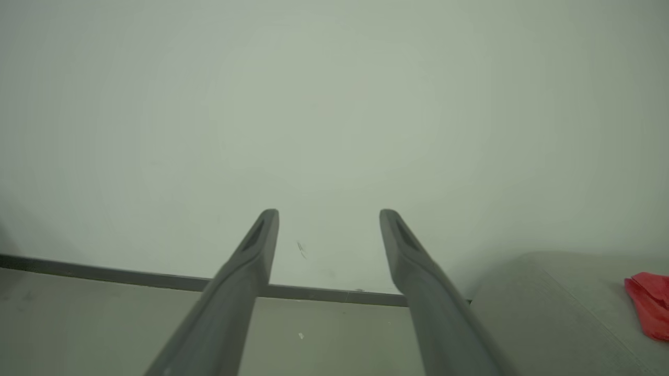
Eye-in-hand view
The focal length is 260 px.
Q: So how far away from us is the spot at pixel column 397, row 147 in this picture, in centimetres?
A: Approximately 52.9 centimetres.
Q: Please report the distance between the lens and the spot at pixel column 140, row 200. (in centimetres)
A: Depth: 52.8 centimetres.
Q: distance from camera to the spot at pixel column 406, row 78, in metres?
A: Somewhere near 0.467 metres.
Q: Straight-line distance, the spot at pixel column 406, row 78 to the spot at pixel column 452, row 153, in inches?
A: 7.6 inches
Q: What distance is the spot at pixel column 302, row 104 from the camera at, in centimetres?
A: 47.2 centimetres, roughly.
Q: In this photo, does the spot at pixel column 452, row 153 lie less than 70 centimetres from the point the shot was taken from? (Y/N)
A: Y.
